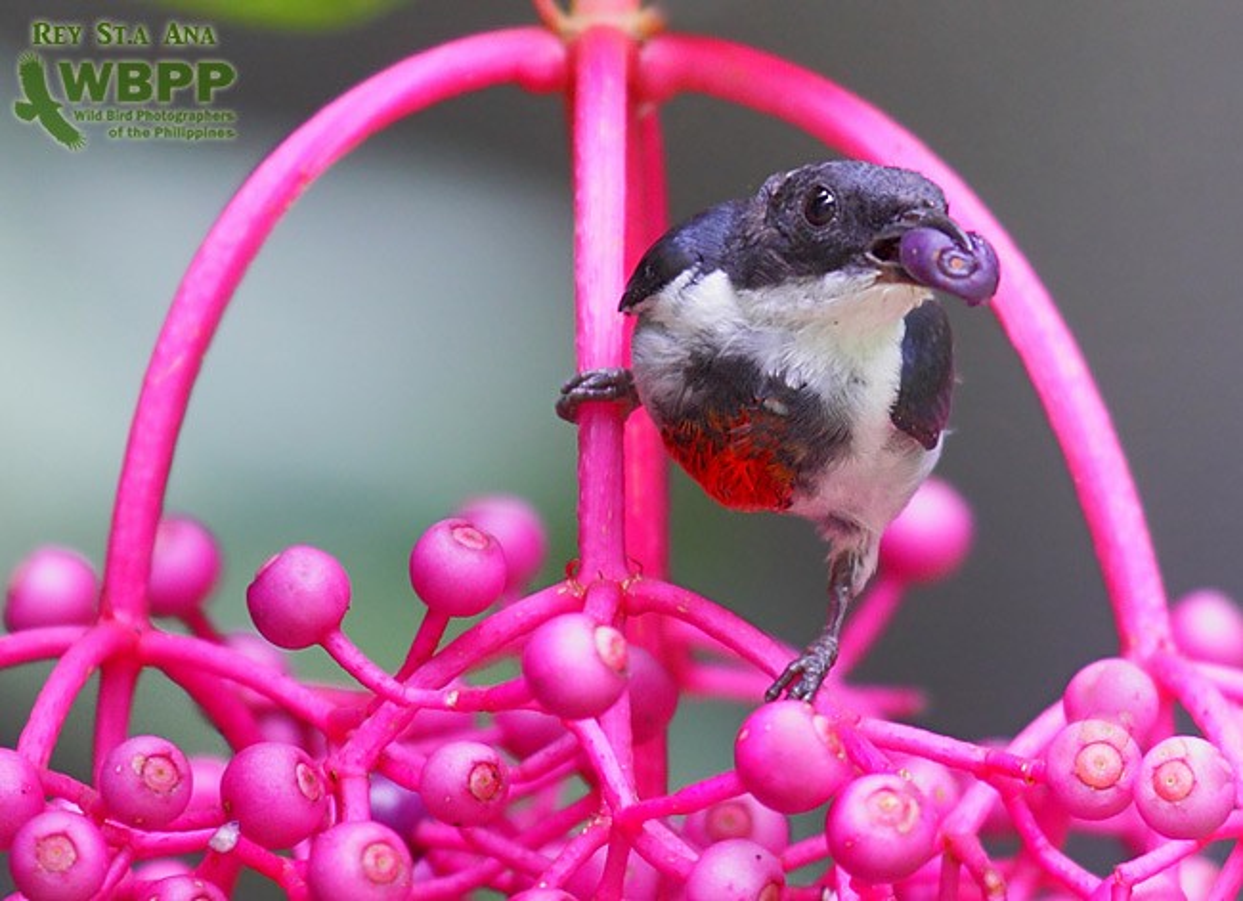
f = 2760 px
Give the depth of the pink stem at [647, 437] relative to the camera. Approximately 14.4 inches.
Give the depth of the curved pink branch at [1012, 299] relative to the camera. Approximately 13.2 inches.
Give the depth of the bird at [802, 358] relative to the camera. Approximately 12.8 inches.
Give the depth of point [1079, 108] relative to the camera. Approximately 18.7 inches.
